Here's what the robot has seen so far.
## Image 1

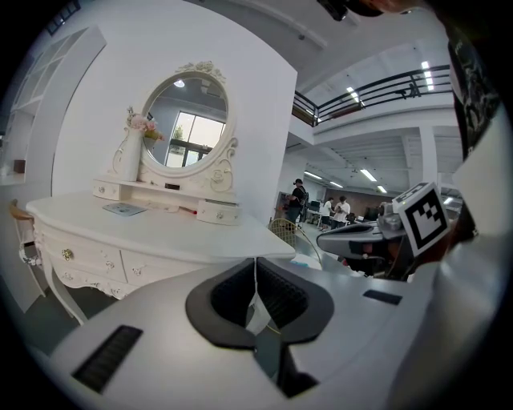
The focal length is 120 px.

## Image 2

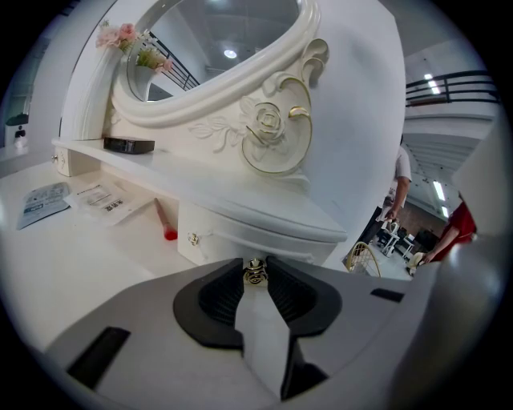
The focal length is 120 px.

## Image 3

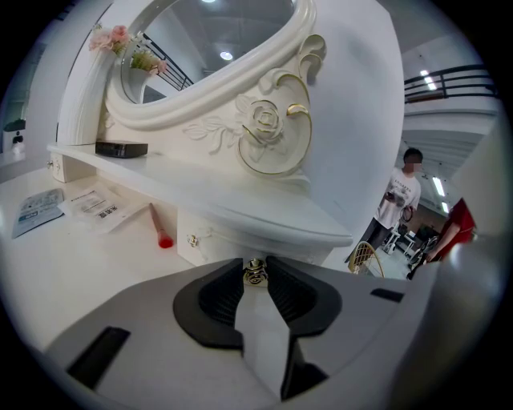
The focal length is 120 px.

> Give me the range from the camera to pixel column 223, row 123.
Close to 17.2 cm.
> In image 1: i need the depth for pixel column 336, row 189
I'd estimate 534.5 cm.
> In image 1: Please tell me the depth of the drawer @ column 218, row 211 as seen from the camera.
The drawer @ column 218, row 211 sits about 44.2 cm away.
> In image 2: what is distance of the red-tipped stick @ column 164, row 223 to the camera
Approximately 15.2 cm.
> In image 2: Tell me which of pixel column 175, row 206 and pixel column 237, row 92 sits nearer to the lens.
That would be pixel column 237, row 92.
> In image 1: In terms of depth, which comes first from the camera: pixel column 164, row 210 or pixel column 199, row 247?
Going with pixel column 199, row 247.
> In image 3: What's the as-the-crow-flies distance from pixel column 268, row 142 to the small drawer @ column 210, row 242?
I get 16.4 cm.
